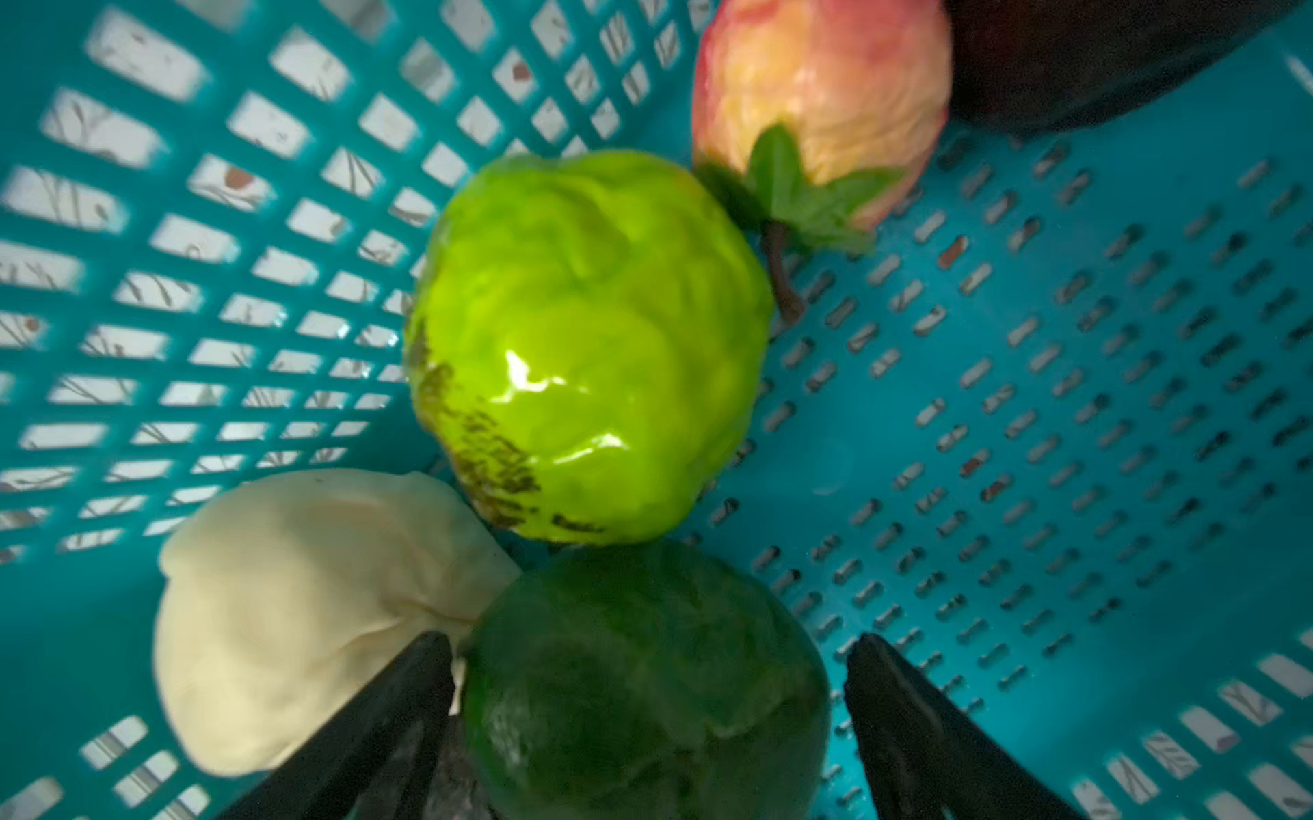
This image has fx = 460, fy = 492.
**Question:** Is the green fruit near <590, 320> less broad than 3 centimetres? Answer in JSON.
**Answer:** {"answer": false}

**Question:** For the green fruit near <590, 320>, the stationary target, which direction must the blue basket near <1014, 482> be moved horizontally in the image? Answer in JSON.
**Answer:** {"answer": "left"}

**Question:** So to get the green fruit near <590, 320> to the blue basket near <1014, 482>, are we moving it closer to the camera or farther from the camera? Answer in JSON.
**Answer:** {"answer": "farther"}

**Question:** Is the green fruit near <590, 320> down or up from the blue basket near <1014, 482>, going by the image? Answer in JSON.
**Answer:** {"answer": "up"}

